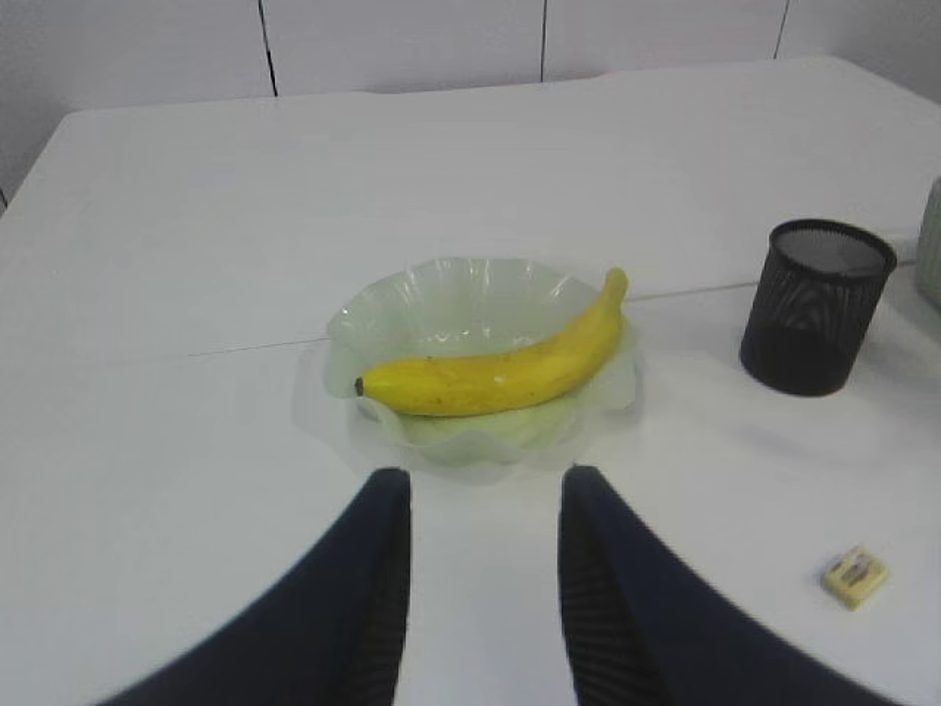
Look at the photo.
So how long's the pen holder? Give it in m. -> 0.130
